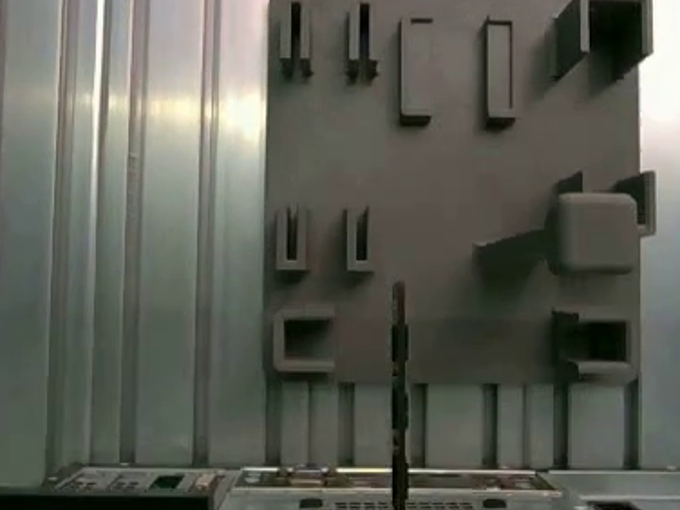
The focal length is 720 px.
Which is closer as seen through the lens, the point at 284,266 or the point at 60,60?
the point at 284,266

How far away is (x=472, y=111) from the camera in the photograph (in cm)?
39.6

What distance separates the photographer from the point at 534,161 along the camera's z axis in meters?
0.394

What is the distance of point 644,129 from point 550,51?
70 mm

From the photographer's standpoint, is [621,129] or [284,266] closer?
[284,266]

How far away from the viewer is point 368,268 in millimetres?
366

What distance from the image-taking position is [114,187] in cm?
39.7

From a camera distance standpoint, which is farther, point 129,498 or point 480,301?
point 480,301

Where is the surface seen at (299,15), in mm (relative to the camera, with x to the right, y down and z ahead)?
(-22, -128, 387)

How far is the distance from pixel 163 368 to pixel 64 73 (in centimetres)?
17.3

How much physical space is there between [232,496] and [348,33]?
0.249 meters

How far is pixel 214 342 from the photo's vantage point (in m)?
0.392

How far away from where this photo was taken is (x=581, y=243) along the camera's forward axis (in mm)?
253

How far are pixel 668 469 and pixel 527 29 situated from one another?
10.08 inches

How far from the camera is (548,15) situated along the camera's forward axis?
0.402m

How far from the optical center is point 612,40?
0.400m

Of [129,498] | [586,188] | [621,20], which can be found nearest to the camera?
[129,498]

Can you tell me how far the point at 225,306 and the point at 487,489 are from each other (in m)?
0.167

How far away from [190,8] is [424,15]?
0.427 feet

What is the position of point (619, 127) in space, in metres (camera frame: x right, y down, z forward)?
(0.156, -0.071, 0.397)

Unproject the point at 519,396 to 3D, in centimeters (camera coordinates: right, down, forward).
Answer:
(10.0, 7.9, 39.4)

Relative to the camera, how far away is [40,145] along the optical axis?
398 millimetres

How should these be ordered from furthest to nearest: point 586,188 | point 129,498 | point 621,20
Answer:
point 621,20
point 586,188
point 129,498
